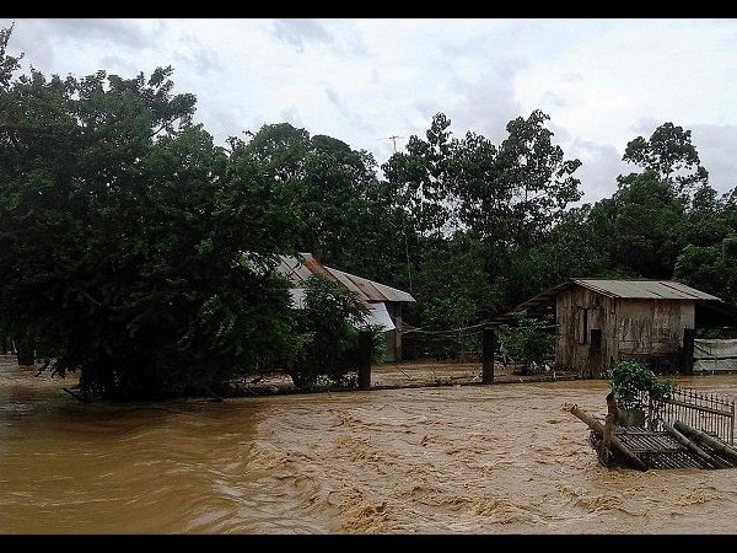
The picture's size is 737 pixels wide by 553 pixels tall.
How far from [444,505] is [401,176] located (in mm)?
25724

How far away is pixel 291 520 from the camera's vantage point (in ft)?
27.8

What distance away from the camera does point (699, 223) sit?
105 feet

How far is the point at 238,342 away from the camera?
47.0 feet

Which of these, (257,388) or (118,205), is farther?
(257,388)

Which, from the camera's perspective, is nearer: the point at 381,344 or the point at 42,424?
the point at 42,424

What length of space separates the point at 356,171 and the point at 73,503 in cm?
2831

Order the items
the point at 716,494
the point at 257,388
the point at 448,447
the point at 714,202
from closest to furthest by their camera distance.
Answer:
the point at 716,494, the point at 448,447, the point at 257,388, the point at 714,202

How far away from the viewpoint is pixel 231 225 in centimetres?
1483

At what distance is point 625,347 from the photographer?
22.9 metres

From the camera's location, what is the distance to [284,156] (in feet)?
50.6

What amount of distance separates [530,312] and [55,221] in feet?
56.8

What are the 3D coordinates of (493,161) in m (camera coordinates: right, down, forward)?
(5.26, -4.85, 32.92)

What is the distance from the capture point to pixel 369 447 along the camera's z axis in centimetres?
1248

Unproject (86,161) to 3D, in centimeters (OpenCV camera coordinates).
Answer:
(-504, -205, 1401)

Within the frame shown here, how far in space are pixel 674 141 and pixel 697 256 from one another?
19.5 m

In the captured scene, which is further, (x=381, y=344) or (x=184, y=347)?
(x=381, y=344)

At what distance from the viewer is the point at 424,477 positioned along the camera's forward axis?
34.0ft

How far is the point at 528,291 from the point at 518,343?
8.39 meters

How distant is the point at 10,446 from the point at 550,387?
13316 mm

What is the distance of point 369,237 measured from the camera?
3272cm

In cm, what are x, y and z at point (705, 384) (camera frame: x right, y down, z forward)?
(921, 294, 2126)

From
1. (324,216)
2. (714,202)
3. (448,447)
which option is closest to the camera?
(448,447)
